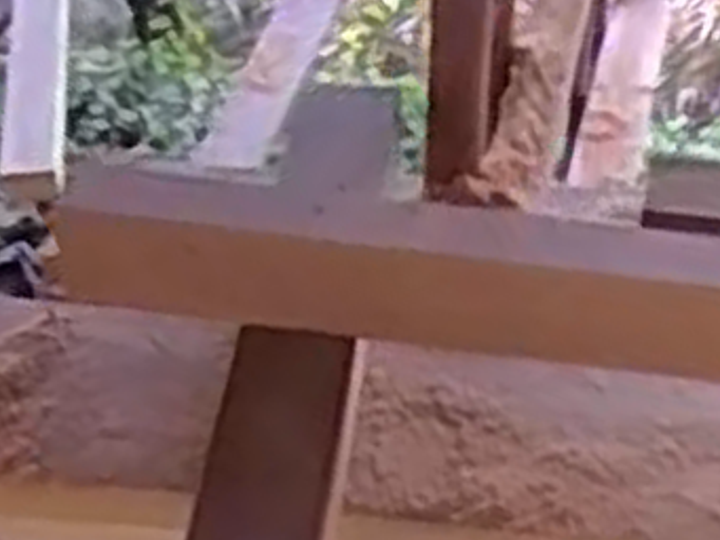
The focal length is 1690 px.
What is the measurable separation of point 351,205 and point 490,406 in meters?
0.142

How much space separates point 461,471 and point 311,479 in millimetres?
104

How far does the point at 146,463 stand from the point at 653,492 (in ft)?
0.965

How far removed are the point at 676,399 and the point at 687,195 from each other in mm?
192

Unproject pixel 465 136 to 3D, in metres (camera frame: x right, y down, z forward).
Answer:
(0.073, -0.092, 1.172)

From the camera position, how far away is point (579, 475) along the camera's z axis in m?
0.946

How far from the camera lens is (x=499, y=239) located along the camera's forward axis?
0.938m

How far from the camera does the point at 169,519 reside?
3.198 ft

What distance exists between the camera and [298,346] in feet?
3.233

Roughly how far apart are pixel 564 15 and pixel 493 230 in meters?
0.604

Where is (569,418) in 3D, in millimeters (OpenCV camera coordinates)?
(121, 86, 970)

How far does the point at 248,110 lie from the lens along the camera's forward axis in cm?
285.8

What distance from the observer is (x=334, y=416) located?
0.923 metres

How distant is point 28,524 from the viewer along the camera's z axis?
101.9 cm

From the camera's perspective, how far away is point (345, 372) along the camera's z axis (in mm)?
952

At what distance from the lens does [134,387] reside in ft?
3.408

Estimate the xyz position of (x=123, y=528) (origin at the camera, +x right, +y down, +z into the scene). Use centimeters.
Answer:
(-13.6, 15.0, 99.2)

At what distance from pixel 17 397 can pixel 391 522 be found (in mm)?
248
